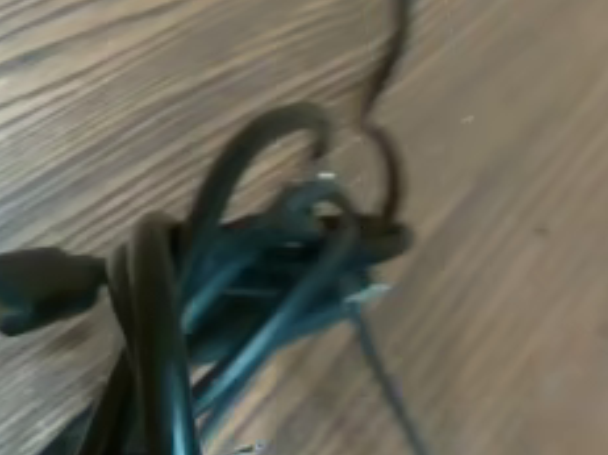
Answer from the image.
Which sits closer to the camera, the point at [493, 240] or the point at [67, 337], in this frame?
[A] the point at [67, 337]
[B] the point at [493, 240]
[A]
How much distance lies between the point at [406, 380] and the point at [493, 240], point to point?
[A] 4.0 cm
[B] 7.6 cm
[B]
How much distance separates the camera from the point at [525, 216]?
[A] 8.6 cm
[B] 18.2 cm
[C] 4.1 cm
[D] 38.4 cm
[D]
If I'm looking through this camera, how far away is the point at [404, 432]?
[A] 100.8 cm
[B] 18.6 cm
[C] 32.7 cm
[D] 57.4 cm
[C]
What's the difference between how far the point at [406, 380] is and how far the point at [96, 156] is from the camera?
[A] 7.1 cm
[B] 3.5 cm
[A]
For the log: distance between the point at [96, 156] and the point at [11, 353]?
[A] 11.2 cm
[B] 6.5 cm
[B]
Length of the straight line joining the point at [525, 216] and the point at [67, 337]?
[A] 21.7 cm
[B] 42.6 cm
[A]
What's the camera depth reading for the point at [11, 353]?
[A] 16.0 cm
[B] 23.7 cm
[B]
